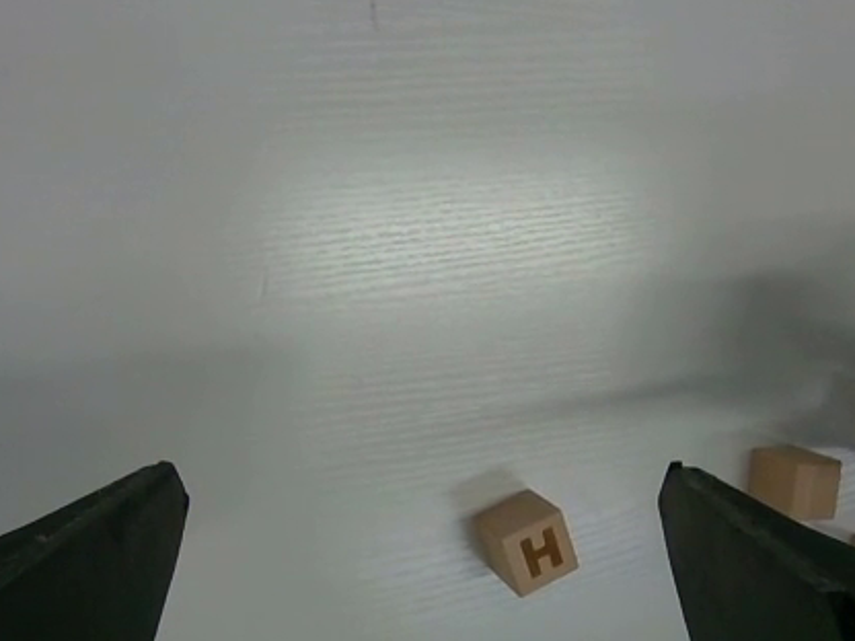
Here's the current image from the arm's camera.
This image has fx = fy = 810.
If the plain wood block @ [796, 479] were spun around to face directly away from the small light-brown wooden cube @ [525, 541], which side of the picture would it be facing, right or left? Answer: right
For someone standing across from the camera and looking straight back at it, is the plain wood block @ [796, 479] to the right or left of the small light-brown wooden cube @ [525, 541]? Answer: left
